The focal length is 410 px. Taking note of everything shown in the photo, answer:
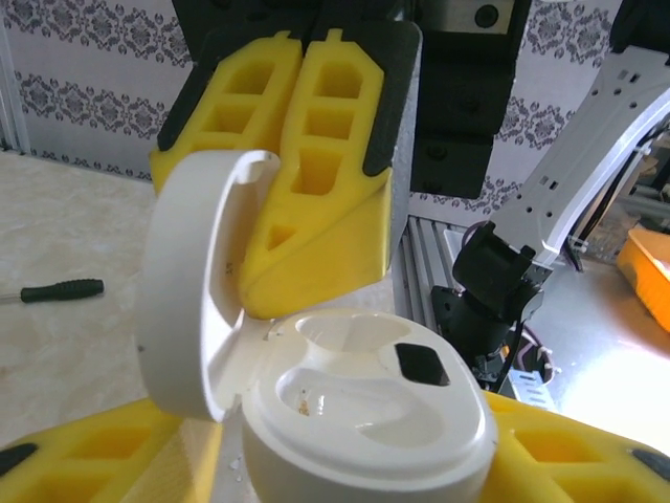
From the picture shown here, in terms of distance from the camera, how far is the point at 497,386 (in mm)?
438

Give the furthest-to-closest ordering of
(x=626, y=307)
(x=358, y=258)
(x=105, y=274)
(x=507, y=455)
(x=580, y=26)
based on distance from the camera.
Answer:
(x=626, y=307), (x=580, y=26), (x=105, y=274), (x=358, y=258), (x=507, y=455)

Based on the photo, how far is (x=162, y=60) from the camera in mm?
649

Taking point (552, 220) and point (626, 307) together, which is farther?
point (626, 307)

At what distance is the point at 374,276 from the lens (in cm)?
9.5

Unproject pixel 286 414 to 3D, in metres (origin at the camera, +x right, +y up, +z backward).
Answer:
(-0.006, -0.024, -0.061)

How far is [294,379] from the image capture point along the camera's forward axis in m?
0.070

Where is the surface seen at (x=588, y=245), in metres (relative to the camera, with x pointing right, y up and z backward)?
(0.482, 0.017, -0.754)

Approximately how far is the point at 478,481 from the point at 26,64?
870 mm

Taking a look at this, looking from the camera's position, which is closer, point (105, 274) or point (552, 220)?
point (552, 220)

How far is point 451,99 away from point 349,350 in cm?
8.5

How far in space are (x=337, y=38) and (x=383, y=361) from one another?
0.072m

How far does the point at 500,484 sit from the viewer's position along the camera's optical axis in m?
0.061

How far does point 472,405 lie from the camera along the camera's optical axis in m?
0.067

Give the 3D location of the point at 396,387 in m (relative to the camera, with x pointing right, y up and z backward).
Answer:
(0.011, -0.022, -0.069)

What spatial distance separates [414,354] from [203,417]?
1.56 inches

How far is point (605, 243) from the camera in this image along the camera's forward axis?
2.494 ft

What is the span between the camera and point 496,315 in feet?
1.416

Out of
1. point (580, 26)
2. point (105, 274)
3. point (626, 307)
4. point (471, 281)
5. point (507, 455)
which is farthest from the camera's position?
point (626, 307)

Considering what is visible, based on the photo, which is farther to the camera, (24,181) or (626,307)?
(626,307)

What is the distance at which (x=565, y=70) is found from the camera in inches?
24.08

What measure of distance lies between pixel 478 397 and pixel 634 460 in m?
0.023

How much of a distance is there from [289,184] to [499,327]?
1.377ft
